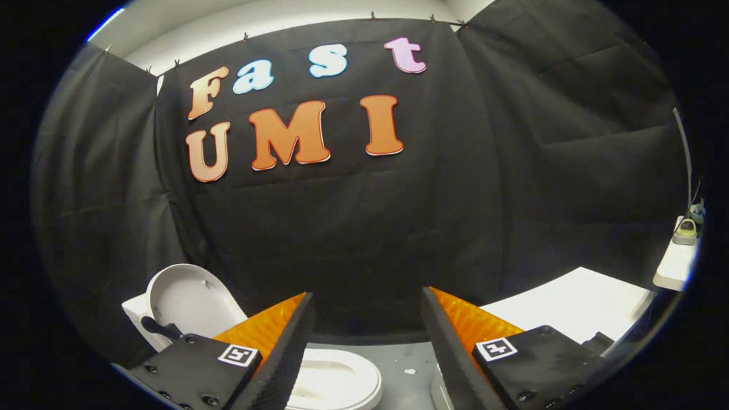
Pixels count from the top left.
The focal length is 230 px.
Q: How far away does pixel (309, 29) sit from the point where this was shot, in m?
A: 1.011 m
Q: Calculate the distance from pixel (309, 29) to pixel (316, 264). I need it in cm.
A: 160.2 cm
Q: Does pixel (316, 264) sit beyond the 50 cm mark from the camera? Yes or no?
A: yes
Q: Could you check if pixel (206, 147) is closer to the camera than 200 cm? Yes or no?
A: yes
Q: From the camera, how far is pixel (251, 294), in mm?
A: 1224 mm
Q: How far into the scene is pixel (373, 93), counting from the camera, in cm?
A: 104.9 cm
